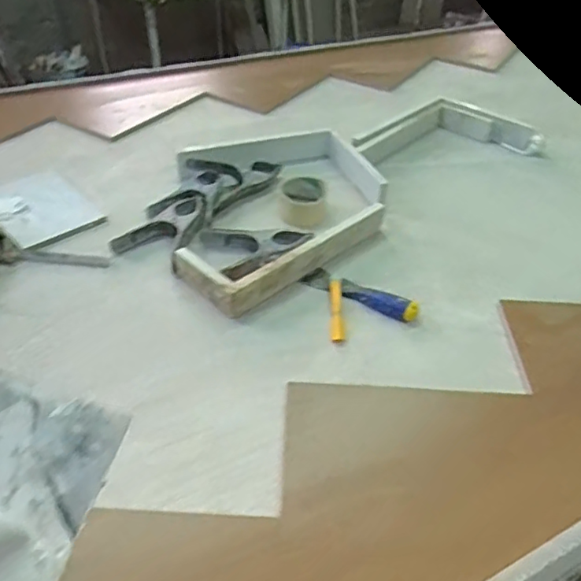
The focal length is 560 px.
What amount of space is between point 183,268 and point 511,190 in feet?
1.978

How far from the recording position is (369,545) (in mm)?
512

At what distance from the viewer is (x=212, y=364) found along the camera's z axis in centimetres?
67.5

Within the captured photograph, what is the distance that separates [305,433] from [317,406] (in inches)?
1.60

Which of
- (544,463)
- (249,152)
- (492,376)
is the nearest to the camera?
(544,463)

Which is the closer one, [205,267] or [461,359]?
[461,359]

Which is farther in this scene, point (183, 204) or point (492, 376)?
point (183, 204)

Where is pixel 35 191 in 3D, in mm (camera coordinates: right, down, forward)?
(-425, -165, 938)

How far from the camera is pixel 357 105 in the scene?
1.199 meters

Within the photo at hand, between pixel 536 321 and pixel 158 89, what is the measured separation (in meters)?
0.893

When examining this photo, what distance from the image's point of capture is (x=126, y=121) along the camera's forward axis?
3.756ft

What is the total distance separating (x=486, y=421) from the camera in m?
0.621

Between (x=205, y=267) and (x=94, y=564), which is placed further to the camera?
(x=205, y=267)

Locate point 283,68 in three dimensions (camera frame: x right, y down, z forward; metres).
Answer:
(-0.018, -0.528, 1.337)

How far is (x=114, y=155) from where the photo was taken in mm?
1050

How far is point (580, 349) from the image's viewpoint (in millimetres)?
706

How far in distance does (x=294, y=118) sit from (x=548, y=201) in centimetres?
52.2

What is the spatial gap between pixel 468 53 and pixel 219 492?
1300 mm

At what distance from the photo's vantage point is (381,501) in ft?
1.783

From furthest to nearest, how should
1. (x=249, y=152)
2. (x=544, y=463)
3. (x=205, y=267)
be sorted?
(x=249, y=152) > (x=205, y=267) > (x=544, y=463)

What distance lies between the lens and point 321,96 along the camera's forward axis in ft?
3.965

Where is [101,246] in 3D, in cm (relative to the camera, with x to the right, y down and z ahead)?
(-28.0, -6.6, 83.5)

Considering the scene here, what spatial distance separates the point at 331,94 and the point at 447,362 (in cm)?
73.7
